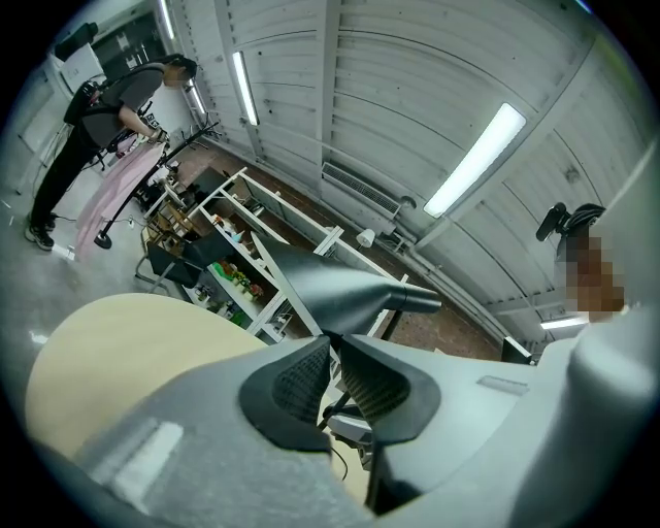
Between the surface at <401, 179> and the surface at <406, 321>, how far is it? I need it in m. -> 2.004
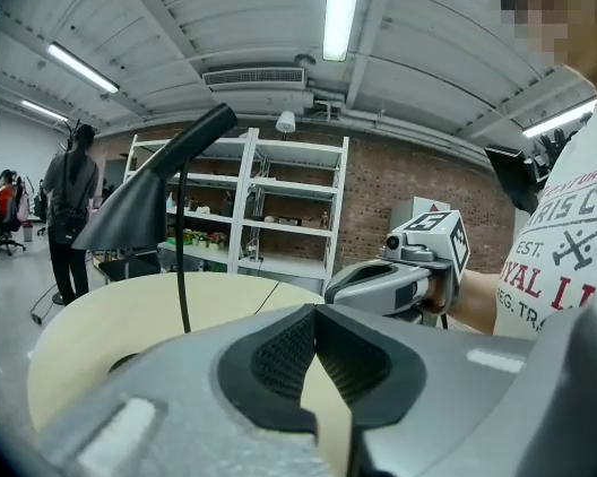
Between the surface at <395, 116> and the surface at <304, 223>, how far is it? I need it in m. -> 2.162
